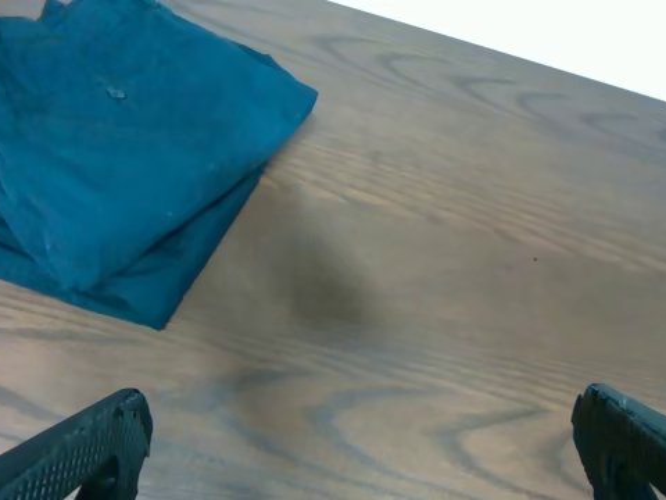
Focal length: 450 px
What's the camera's distance to pixel (x=521, y=50), in metres?
=> 0.655
Quick one: depth of pixel (x=662, y=177), in metres?
=> 0.592
I'm trying to tell which is farther from the camera, pixel (x=389, y=256) or pixel (x=81, y=472).
=> pixel (x=389, y=256)
distance pixel (x=662, y=177) and pixel (x=389, y=256)
(Unit: metres)
=> 0.439
Camera distance of pixel (x=215, y=359), in metres?
=> 0.377
